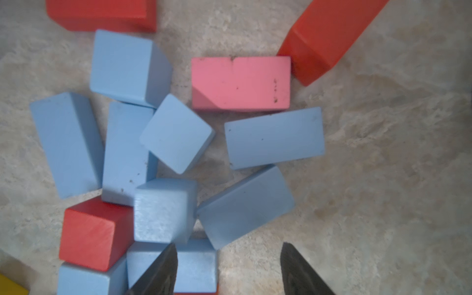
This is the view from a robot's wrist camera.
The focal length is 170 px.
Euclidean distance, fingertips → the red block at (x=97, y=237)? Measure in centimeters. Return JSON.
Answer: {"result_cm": 8.0}
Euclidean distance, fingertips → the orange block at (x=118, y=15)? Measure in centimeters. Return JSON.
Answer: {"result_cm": 14.8}
